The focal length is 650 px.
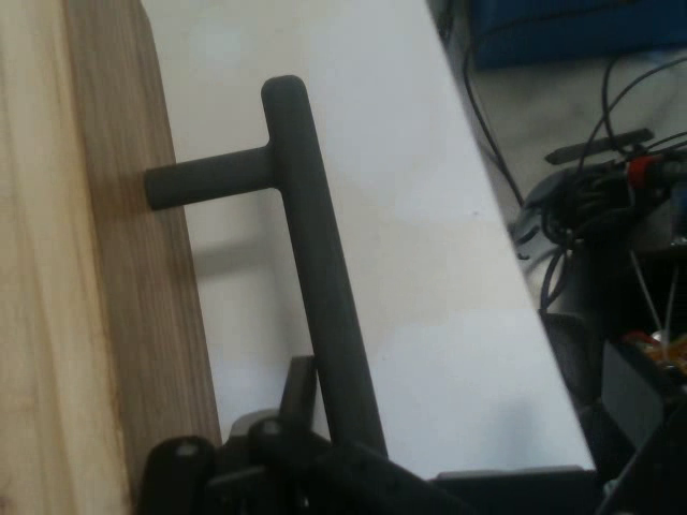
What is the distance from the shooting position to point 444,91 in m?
0.29

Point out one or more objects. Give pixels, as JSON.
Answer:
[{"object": "handle", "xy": [318, 247]}]

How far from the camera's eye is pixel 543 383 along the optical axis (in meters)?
0.26

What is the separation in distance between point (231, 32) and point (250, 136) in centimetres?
5.4

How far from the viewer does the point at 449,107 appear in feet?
0.96

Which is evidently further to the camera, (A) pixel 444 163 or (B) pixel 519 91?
(B) pixel 519 91

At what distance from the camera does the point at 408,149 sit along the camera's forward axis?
28.6cm

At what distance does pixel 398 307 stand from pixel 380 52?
119mm

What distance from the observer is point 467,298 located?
0.881 feet

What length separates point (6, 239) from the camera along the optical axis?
0.12 metres

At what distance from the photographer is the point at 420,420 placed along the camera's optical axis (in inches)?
10.07

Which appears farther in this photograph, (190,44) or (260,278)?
(190,44)

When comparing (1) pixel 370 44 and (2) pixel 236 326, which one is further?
(1) pixel 370 44

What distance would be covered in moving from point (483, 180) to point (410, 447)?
117mm

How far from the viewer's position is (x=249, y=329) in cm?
26.6

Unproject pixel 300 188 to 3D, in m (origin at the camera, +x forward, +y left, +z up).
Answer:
(0.197, 0.013, 0.021)

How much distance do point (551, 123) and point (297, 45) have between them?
58.7cm

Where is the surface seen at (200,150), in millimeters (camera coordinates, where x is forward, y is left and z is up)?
(285, 63, 47)
